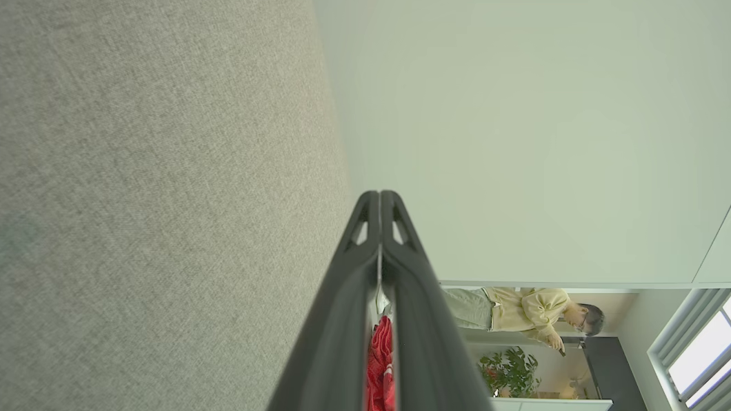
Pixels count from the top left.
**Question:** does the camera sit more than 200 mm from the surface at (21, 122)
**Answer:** no

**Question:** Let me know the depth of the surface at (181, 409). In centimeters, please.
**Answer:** 17.1

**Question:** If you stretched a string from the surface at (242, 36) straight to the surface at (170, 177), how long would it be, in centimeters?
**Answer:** 10.1

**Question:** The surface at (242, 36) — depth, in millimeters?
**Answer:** 195

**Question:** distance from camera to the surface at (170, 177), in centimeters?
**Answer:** 15.1

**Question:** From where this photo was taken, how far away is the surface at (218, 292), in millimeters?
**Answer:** 186

